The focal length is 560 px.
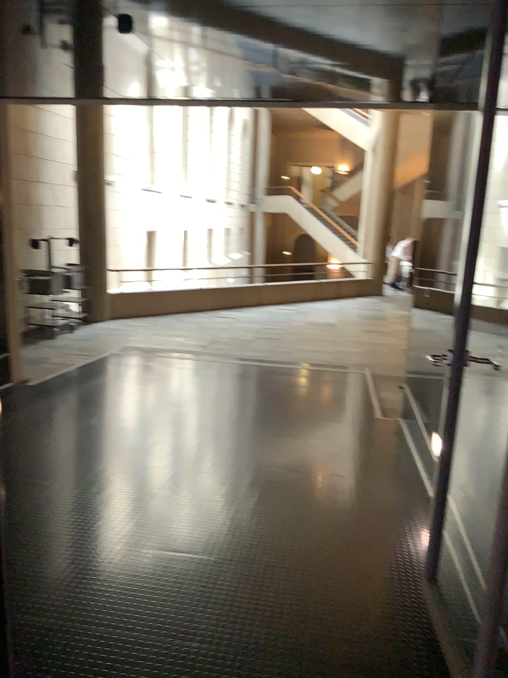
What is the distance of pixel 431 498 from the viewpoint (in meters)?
2.37

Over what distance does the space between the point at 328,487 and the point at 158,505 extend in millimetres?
1076

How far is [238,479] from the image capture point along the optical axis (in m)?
3.64

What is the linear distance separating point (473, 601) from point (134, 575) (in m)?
1.49

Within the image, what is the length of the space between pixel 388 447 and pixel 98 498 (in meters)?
2.16

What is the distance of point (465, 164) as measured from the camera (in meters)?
3.44

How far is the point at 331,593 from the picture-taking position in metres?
2.51

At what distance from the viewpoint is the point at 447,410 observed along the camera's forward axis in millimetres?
2256

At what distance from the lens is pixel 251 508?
129 inches

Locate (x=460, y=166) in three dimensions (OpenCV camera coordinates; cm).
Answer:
(129, -107, 354)

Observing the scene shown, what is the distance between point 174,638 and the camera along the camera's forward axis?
2.18 meters

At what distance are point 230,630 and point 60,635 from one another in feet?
2.13

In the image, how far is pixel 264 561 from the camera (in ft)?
9.00

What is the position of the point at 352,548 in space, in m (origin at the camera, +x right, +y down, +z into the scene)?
(0.50, 1.09, 2.90)

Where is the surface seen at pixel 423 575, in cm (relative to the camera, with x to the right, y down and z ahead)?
(76, 107, 254)

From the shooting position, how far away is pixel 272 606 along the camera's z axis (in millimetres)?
2398
